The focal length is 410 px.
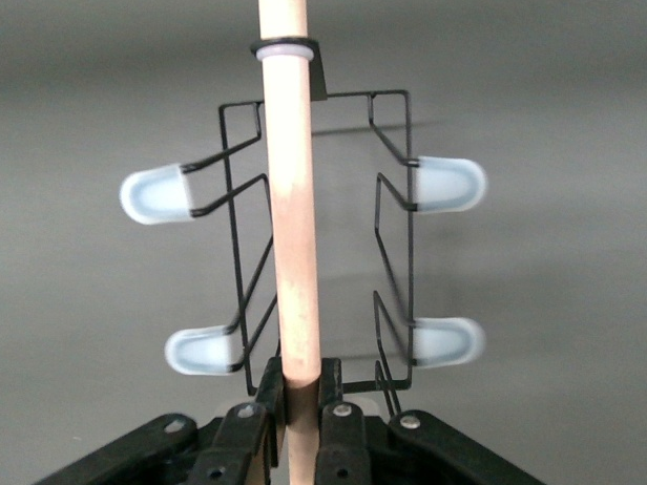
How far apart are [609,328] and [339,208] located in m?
0.304

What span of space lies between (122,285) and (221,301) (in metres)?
0.108

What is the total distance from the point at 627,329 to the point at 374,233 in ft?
0.916

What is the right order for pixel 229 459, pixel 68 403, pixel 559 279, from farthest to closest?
pixel 68 403
pixel 559 279
pixel 229 459

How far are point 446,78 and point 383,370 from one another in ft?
0.981

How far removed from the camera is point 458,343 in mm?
156

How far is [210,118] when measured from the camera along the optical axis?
15.86 inches

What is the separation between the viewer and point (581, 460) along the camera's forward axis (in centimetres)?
43.3

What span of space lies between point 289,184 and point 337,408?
68mm

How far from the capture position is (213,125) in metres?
0.404

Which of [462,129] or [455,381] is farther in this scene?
[455,381]

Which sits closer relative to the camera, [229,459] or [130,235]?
[229,459]

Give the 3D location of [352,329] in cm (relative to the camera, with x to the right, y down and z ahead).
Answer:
(3.1, 9.1, 42.7)

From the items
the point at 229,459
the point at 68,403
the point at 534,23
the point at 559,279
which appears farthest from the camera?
the point at 68,403

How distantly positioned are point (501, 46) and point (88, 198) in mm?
435

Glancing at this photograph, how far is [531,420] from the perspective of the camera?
0.430 meters

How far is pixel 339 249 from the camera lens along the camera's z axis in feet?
1.361

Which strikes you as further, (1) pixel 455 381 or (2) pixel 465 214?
(1) pixel 455 381

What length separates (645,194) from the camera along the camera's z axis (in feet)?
1.271

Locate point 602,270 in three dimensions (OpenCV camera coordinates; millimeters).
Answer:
(281, 28, 401)

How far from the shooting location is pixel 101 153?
0.415m

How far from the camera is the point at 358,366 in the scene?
43.3cm

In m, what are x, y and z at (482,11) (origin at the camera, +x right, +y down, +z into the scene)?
(0.147, -0.214, 0.372)
